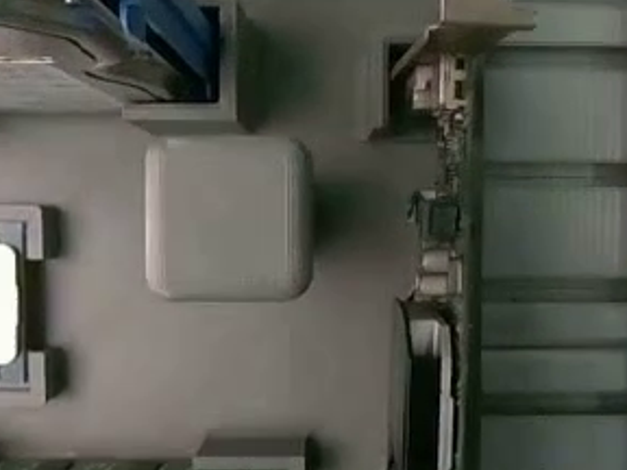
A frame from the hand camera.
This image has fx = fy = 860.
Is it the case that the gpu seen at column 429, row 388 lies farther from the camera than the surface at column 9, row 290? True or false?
False.
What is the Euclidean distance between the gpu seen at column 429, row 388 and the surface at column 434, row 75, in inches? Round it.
Straight line: 3 in.
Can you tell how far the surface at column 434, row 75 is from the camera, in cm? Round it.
Somewhere near 22 cm.
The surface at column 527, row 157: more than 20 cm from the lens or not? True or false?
True.
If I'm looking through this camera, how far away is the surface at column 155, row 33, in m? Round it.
Roughly 0.19 m from the viewpoint.
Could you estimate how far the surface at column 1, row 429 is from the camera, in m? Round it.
The depth is 0.29 m.
